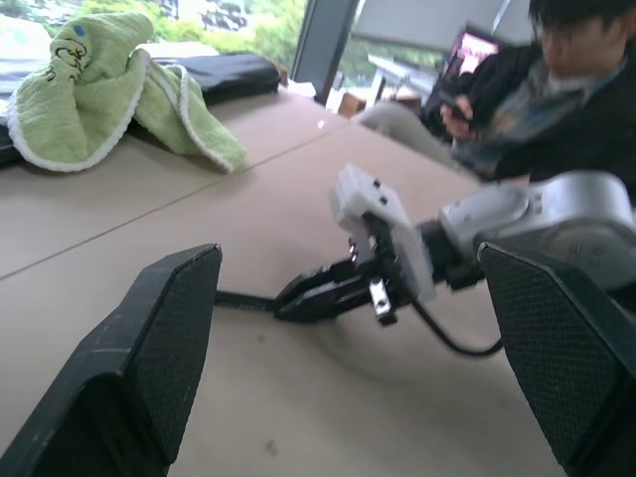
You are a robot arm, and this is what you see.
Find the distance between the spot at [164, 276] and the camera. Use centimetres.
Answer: 7.4 cm
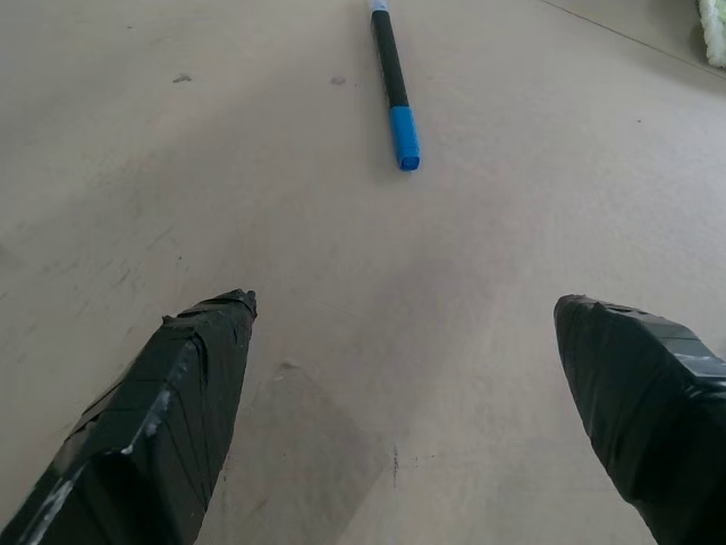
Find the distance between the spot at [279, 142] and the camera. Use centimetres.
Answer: 18.7 cm
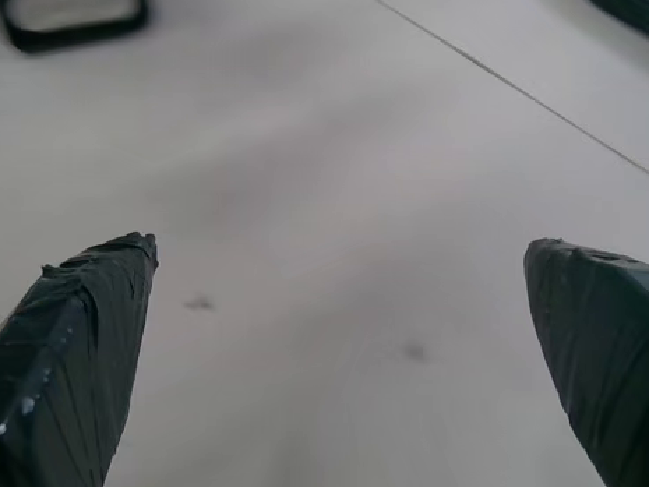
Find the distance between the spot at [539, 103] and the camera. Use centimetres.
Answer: 28.2 cm
